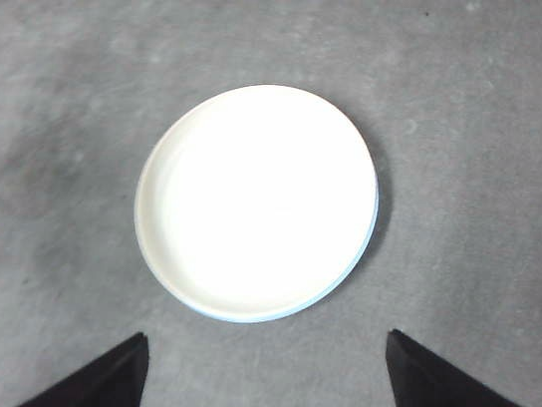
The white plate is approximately 20.6 cm in width.
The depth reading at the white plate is 39.7 cm.
